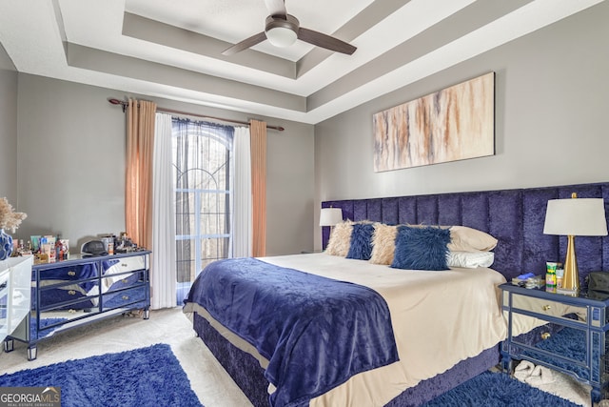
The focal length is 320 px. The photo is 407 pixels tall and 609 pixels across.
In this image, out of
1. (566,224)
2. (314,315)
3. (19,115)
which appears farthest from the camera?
(19,115)

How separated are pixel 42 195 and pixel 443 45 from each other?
14.0ft

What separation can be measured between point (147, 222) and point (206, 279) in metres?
1.54

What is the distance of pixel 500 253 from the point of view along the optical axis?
2742 mm

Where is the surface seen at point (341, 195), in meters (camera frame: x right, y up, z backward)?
(0.55, 0.11, -4.76)

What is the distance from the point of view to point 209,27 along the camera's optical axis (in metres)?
3.25

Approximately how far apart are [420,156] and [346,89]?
124cm

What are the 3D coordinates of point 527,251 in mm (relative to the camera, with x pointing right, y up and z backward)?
(1820, -388, -2586)

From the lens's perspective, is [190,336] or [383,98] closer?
[190,336]

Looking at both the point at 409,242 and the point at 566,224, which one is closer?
the point at 566,224

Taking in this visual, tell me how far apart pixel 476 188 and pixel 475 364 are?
157 cm

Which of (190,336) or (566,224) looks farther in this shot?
(190,336)

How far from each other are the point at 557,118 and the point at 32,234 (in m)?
4.97

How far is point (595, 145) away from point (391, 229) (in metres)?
1.65

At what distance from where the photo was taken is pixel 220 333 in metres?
2.44

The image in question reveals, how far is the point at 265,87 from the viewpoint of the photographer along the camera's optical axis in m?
4.32

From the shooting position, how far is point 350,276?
2.40 metres

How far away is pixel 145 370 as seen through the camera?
242 centimetres

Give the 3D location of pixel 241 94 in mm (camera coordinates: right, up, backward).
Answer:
(-824, 1413, -4129)

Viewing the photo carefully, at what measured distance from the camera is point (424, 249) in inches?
105

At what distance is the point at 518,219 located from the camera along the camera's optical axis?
8.64 ft

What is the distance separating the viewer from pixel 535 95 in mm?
2596

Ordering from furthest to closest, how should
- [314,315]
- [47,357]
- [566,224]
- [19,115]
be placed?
[19,115]
[47,357]
[566,224]
[314,315]
